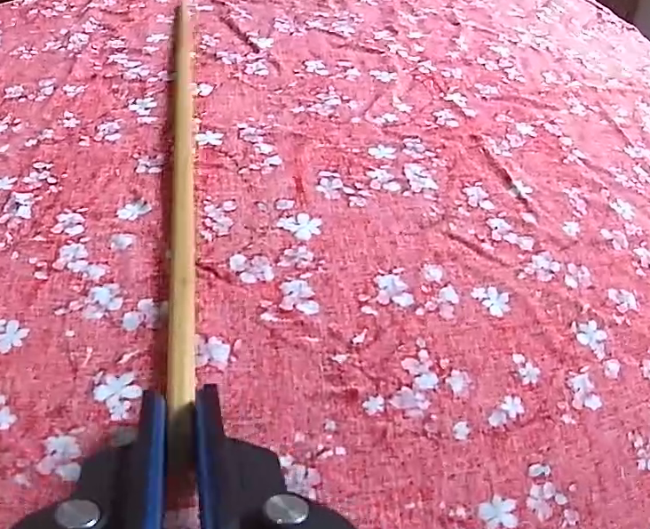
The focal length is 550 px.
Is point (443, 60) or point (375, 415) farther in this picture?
point (443, 60)

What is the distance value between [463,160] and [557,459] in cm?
11.8

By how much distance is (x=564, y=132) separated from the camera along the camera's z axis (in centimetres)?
23.5

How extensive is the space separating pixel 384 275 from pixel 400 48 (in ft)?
0.510

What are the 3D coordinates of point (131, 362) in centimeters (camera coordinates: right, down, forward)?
(-4.8, 2.5, 13.0)

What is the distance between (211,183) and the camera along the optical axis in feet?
0.588

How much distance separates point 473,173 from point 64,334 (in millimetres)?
153

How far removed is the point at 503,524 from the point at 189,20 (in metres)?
0.267

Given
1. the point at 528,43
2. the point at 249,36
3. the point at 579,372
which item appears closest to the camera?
the point at 579,372

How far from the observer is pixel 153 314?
0.141 m

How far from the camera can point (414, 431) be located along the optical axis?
0.130 meters

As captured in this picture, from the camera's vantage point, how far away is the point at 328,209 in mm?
177

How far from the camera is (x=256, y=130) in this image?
0.666 feet

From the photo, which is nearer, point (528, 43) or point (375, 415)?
point (375, 415)

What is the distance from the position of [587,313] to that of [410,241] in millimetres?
64

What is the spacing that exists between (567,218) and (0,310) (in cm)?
19.6

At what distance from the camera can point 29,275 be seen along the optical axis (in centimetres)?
14.3

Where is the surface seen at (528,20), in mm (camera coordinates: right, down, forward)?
(150, -163, 333)

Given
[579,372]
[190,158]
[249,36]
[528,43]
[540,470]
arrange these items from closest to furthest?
[540,470] → [579,372] → [190,158] → [249,36] → [528,43]

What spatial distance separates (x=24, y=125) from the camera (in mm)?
192

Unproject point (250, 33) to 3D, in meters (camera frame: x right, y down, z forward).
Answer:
(-0.033, -0.117, 0.259)

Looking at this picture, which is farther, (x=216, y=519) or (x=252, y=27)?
(x=252, y=27)

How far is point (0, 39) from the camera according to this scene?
241mm
